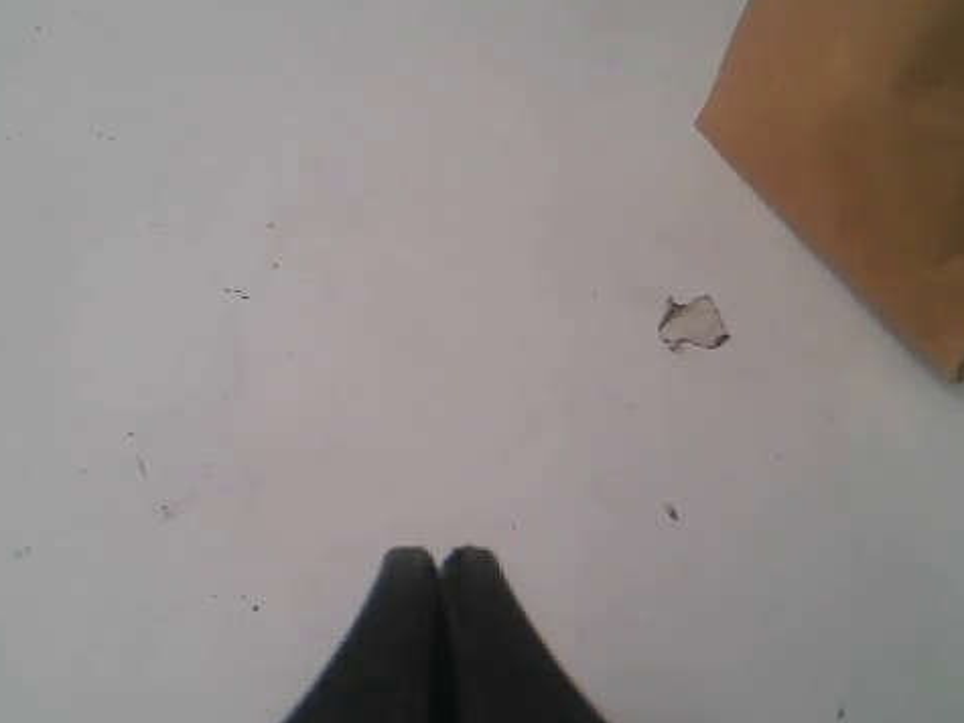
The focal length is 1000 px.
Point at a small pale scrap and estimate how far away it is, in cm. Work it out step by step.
Location: (695, 325)
Edges: (657, 325), (722, 321)
Span in the image = √((722 − 657)² + (325 − 321)²) = 65 px
Physical span ≈ 2.0 cm
Depth = focal length × physical span ÷ span in the image = 1000 × 2.0 ÷ 65 = 30.8 cm
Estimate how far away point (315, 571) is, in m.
0.245
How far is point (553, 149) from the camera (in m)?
0.360
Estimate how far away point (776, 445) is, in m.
0.270
